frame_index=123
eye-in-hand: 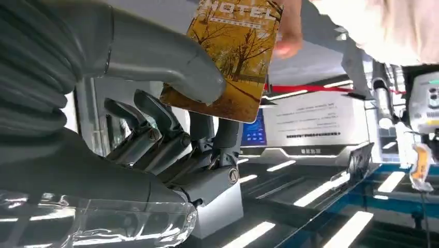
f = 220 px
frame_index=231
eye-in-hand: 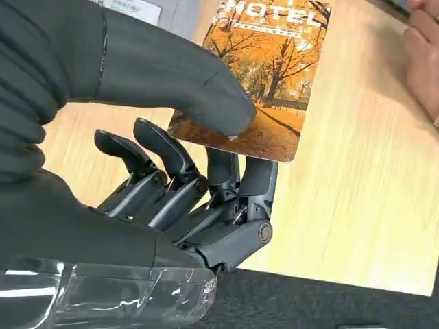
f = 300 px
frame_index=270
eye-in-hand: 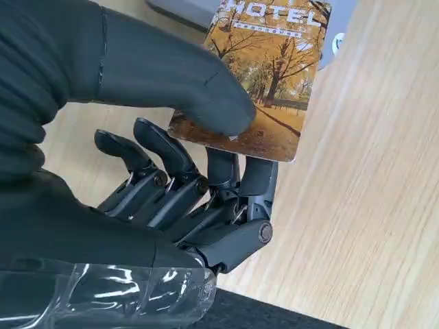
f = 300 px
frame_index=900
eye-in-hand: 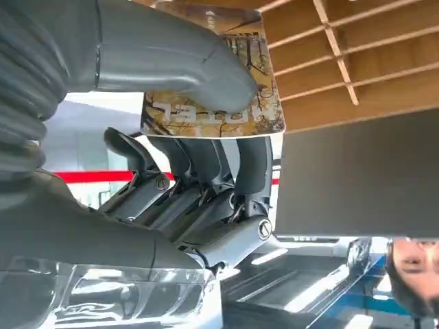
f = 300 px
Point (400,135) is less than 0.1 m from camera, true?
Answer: Nope
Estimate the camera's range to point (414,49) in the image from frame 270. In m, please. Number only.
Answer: 0.19
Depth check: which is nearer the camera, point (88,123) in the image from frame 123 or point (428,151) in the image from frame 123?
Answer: point (428,151) in the image from frame 123
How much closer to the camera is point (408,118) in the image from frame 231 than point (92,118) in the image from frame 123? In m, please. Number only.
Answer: 2.53
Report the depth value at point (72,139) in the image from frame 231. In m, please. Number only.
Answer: 0.25
